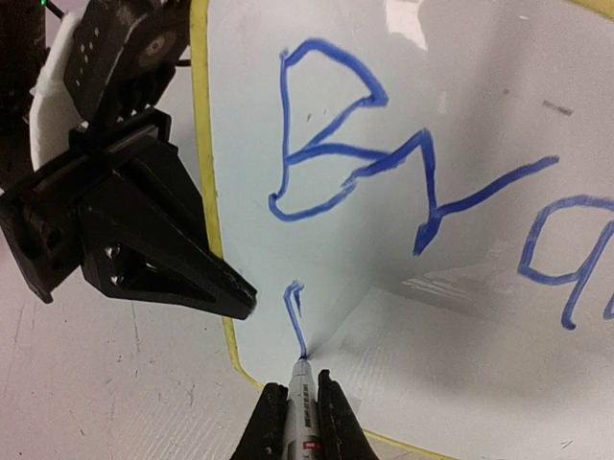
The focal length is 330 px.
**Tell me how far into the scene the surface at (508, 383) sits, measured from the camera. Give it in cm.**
9.6 cm

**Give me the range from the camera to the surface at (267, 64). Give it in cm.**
7.6 cm

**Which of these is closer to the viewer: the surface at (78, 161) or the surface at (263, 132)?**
The surface at (263, 132)

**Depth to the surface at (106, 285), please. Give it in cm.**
13.7 cm

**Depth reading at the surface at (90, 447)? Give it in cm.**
19.0 cm

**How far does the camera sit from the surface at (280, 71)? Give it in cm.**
7.5 cm

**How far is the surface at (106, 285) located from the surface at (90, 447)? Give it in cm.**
17.7 cm

